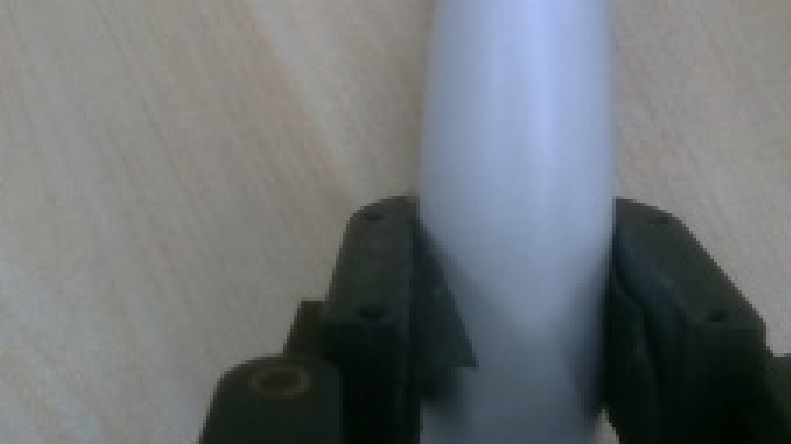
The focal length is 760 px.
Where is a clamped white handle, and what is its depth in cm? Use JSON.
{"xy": [519, 138], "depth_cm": 8.6}
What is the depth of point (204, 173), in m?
0.120
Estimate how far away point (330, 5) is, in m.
0.119
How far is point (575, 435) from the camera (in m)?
0.089
